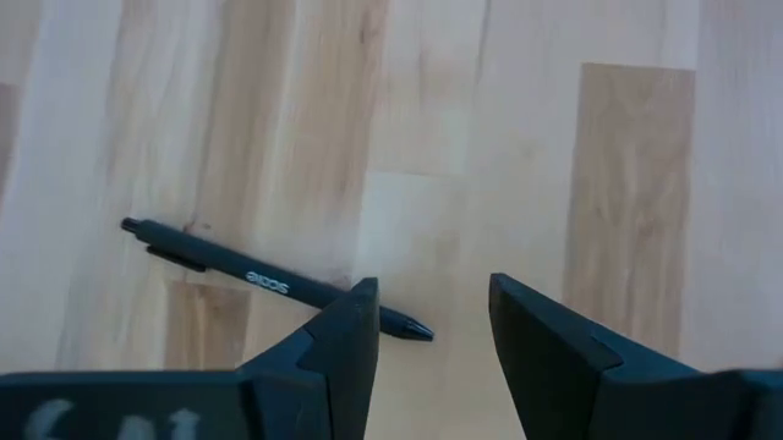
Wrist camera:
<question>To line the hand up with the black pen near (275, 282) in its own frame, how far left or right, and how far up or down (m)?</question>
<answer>0.060 to the left, 0.024 down</answer>
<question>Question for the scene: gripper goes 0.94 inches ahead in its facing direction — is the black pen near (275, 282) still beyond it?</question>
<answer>Yep.</answer>
